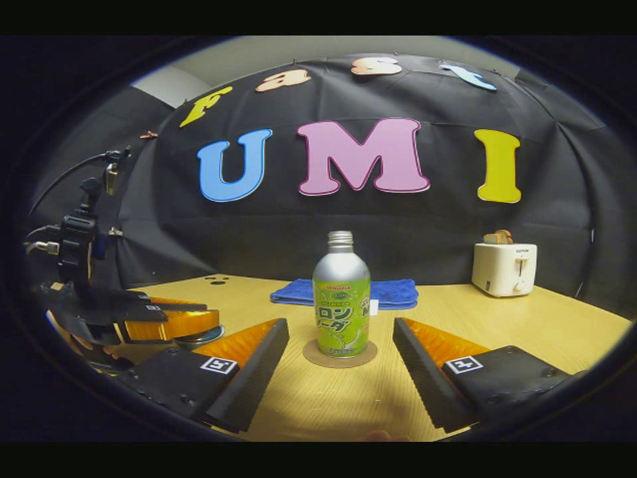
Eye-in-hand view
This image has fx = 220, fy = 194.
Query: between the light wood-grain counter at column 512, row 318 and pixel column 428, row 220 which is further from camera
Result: Pixel column 428, row 220
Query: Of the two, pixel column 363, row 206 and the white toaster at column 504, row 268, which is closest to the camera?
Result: The white toaster at column 504, row 268
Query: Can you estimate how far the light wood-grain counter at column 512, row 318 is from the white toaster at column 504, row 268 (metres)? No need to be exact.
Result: Approximately 0.14 metres
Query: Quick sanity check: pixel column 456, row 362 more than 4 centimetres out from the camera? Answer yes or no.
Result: Yes
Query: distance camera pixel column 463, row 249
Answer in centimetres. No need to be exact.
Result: Approximately 51 centimetres
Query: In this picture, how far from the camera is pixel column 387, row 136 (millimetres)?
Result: Approximately 519 millimetres
